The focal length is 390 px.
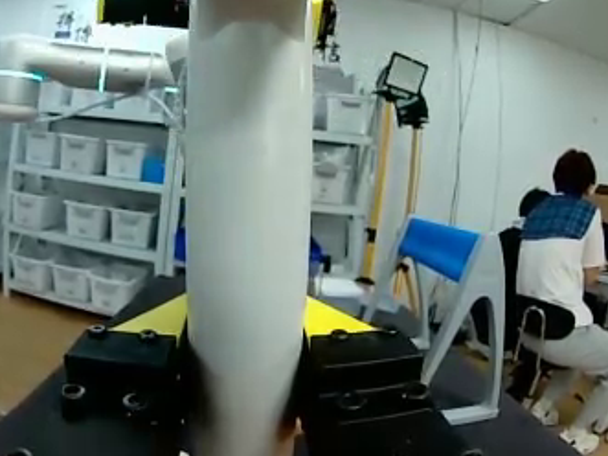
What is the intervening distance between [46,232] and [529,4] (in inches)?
157.50

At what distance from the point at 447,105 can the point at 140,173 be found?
7.607 feet

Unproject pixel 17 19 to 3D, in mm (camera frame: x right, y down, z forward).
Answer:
(-2492, -1746, 2336)

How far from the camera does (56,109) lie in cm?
205.4

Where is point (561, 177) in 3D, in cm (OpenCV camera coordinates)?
(107.3, -14.9, 134.3)

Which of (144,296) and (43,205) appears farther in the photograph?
(43,205)

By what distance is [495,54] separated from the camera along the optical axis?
283.0cm

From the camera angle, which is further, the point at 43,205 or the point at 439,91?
the point at 439,91

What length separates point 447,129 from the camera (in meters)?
2.838

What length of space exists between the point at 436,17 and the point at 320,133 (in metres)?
1.616

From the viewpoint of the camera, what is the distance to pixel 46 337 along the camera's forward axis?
1822 millimetres

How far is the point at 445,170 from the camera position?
2.866m

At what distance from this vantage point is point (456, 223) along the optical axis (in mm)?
2923

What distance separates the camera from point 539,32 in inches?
110.38

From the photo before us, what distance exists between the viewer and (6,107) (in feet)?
1.906

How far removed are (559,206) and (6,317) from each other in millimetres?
2966

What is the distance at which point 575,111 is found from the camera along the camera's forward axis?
2.987 metres

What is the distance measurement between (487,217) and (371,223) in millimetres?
1347

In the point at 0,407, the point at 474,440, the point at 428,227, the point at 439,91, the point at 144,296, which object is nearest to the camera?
the point at 474,440

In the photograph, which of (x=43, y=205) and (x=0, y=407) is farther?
(x=43, y=205)

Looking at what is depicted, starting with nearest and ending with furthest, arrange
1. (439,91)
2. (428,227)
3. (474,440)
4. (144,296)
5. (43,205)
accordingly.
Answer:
(474,440), (428,227), (144,296), (43,205), (439,91)

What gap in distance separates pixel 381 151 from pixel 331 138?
303 millimetres

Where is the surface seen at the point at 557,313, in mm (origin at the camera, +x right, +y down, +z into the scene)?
(920, 348, 1166)
